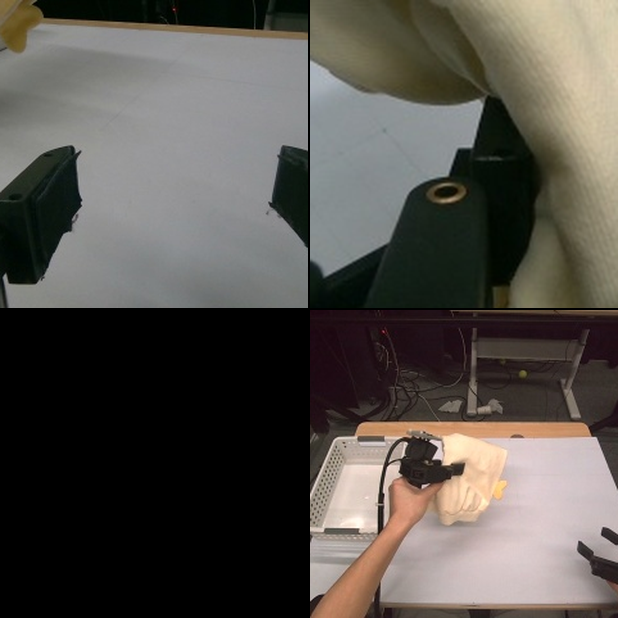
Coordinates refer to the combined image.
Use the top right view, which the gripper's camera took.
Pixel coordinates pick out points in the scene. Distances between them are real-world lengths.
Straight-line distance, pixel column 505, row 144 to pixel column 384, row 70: 41 millimeters.
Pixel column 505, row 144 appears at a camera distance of 89 millimeters.
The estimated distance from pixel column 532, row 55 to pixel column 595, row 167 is 20 millimeters.
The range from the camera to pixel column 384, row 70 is 114 millimeters.
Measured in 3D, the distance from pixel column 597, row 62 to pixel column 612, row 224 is 27 millimeters.
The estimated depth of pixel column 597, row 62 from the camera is 74 millimeters.
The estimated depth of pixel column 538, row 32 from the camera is 70 millimeters.
